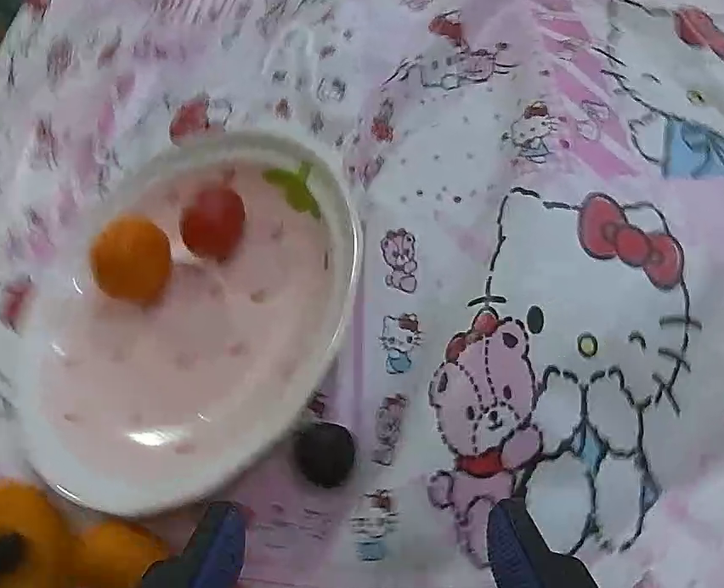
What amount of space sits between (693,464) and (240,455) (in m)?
0.160

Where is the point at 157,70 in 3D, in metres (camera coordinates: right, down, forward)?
(-0.153, -0.175, 0.353)

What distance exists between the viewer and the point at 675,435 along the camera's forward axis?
152mm

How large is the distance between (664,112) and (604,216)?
76 millimetres

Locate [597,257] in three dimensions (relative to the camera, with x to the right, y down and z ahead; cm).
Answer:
(8.4, -1.5, 17.6)

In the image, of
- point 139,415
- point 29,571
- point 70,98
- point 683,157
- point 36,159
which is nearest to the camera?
point 29,571

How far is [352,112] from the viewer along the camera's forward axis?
0.266 m

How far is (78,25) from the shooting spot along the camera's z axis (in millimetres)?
390

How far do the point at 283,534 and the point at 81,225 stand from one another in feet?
0.697

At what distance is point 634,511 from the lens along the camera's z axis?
5.77 inches

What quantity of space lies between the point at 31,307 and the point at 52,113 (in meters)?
0.199

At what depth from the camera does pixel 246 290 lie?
0.794ft

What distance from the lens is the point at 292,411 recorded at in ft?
0.576

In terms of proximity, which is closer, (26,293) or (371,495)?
(371,495)

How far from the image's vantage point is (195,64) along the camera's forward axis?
0.345m

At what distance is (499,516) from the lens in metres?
0.103

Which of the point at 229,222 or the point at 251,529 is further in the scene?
the point at 229,222

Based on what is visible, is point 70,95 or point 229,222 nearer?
point 229,222

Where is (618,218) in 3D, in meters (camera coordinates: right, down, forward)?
(0.097, -0.032, 0.183)

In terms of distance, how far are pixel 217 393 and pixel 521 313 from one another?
131 mm

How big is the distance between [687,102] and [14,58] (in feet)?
1.683

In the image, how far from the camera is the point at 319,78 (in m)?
0.280

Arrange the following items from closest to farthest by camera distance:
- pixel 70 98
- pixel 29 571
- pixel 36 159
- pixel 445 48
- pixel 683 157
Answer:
pixel 29 571
pixel 683 157
pixel 445 48
pixel 36 159
pixel 70 98
